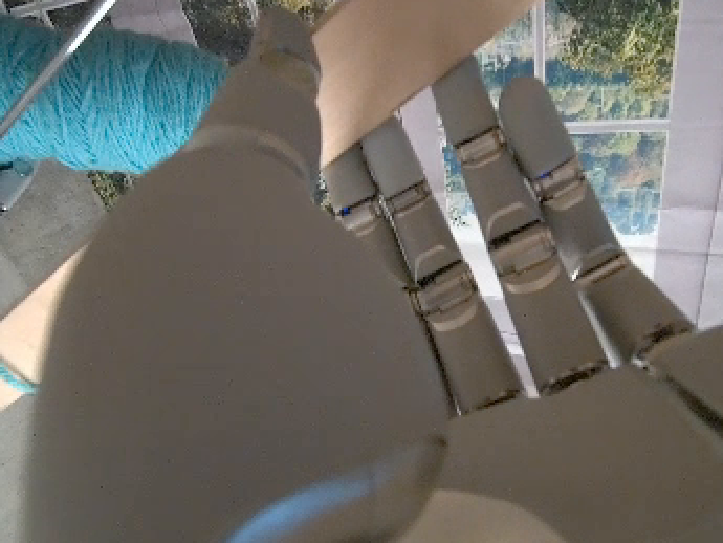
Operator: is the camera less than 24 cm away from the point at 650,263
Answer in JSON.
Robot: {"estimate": false}
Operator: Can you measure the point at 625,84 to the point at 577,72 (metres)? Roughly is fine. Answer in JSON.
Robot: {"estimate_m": 0.05}
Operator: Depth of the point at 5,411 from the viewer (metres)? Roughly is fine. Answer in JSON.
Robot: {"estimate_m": 0.94}
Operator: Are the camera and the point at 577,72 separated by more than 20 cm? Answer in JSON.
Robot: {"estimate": true}
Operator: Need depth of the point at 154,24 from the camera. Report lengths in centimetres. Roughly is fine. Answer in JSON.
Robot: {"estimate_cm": 68}
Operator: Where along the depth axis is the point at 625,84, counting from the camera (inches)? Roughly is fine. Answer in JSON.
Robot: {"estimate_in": 16}
